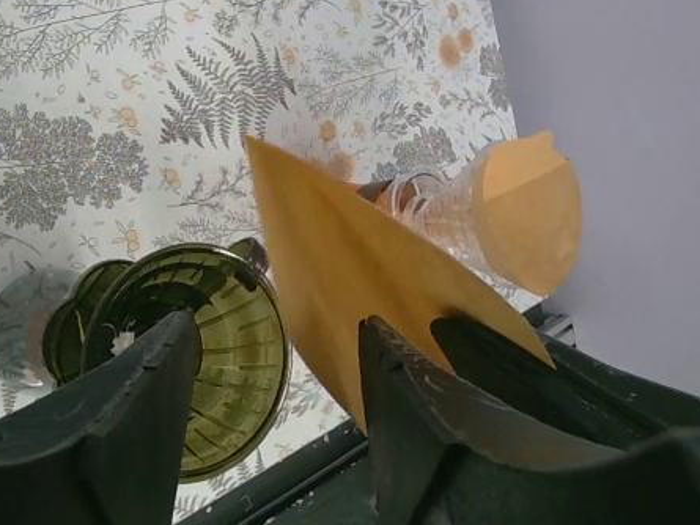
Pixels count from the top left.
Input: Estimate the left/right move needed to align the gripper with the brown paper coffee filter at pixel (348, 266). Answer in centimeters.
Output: Right: 1.8 centimeters
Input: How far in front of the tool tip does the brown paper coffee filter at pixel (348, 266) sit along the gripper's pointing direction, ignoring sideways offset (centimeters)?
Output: 1.2 centimeters
